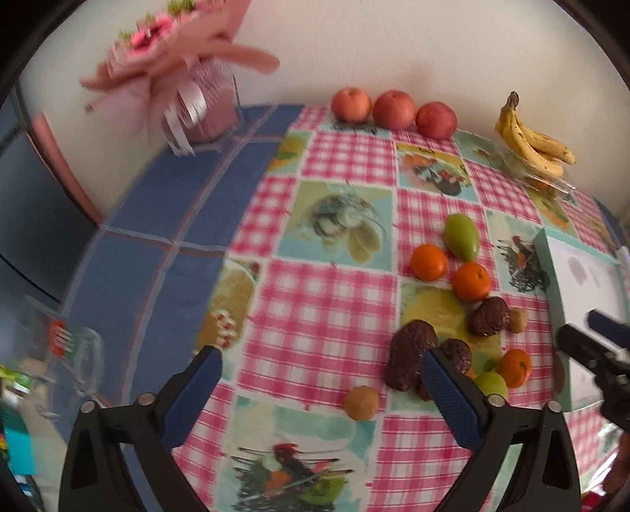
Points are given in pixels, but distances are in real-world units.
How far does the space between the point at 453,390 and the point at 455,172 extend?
32.9cm

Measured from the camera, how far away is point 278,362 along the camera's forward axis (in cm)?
18.7

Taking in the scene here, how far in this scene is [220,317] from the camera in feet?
0.679

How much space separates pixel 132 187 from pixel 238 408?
416 millimetres

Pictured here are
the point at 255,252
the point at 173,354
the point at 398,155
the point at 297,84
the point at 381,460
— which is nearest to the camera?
the point at 381,460

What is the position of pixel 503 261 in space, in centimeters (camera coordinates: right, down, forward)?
(21.7, -1.9, 22.4)

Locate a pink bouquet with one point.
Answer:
[177, 75]

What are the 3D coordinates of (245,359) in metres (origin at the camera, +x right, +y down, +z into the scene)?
(-0.061, 0.069, 0.188)

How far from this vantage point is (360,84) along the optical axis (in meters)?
0.358

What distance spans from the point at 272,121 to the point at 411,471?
53.2cm

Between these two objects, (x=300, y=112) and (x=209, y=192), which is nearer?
(x=209, y=192)

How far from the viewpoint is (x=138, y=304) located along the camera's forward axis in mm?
214

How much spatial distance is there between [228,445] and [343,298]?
163mm

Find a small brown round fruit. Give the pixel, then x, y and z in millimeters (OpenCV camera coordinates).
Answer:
(361, 403), at (30, 89, 152)

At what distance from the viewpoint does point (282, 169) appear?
298 millimetres

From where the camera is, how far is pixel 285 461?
0.146 meters

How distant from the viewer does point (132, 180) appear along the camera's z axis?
33.3 cm

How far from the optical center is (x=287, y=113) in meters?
0.395

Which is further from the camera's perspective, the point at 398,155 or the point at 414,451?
the point at 398,155
